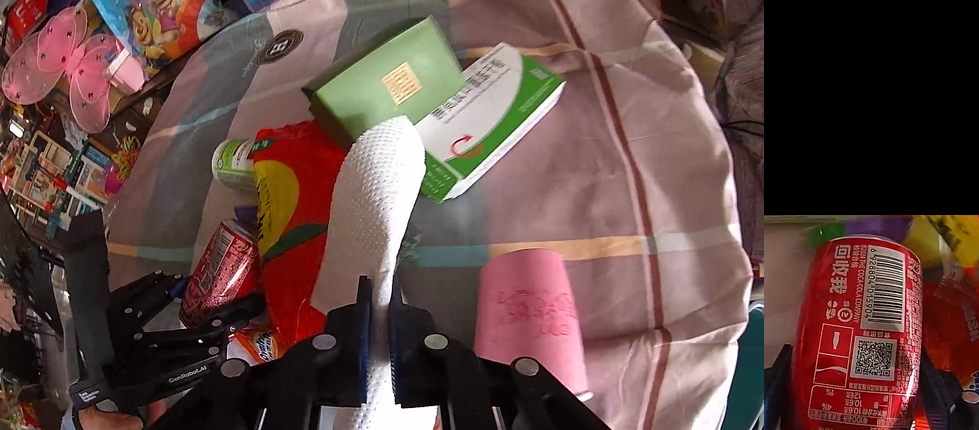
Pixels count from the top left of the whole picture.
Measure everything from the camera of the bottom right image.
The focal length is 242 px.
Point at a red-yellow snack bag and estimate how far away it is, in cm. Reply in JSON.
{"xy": [976, 270], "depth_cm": 10.3}
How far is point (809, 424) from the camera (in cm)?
7.2
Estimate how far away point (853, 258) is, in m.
0.10
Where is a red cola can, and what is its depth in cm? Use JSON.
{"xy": [858, 345], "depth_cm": 8.3}
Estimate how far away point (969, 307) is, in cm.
10.8
